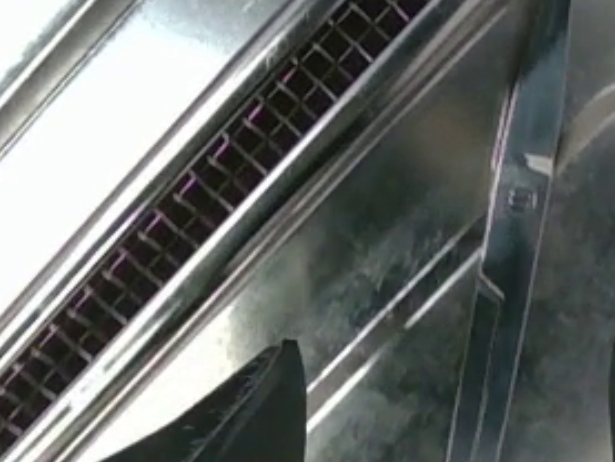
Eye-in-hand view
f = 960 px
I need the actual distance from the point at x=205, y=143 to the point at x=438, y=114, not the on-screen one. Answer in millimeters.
55
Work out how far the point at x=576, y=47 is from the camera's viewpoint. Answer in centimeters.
16.9
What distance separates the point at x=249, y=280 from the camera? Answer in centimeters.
18.2
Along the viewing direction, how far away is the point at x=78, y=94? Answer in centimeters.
18.1
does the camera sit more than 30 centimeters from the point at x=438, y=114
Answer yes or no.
no
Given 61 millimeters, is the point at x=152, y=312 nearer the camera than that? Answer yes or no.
no
